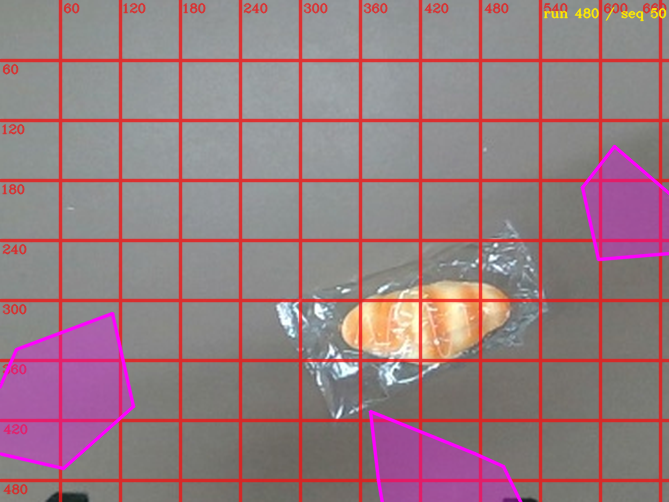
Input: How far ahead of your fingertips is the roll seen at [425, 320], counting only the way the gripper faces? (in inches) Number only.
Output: 14.7
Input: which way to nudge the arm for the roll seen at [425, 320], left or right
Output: right
